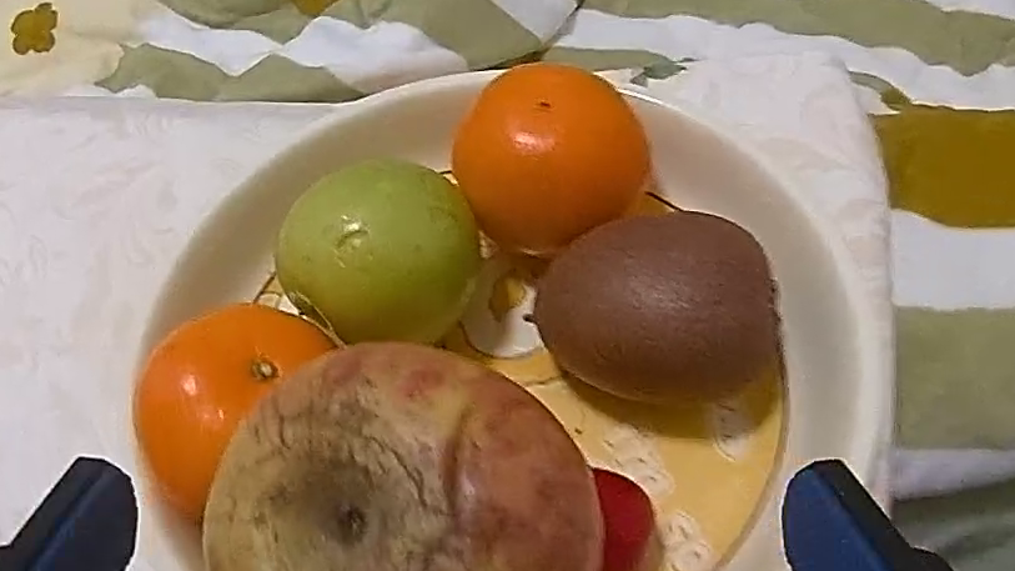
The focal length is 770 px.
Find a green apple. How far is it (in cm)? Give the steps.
Position in the image: (381, 246)
Opposite edges: (276, 253), (479, 250)
Span in the image = √((479 - 276)² + (253 - 250)²) = 203 px
True span ≈ 5.5 cm
Depth = focal length × true span / span in the image = 770 × 5.5 / 203 = 20.9 cm
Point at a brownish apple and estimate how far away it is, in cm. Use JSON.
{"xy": [402, 517], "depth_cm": 11.1}
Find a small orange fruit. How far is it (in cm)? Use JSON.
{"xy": [207, 376], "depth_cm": 17.0}
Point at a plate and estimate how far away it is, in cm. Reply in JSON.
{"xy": [839, 381], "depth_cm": 17.3}
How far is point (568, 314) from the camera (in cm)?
19.2
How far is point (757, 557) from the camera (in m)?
0.160
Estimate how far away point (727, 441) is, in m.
0.190
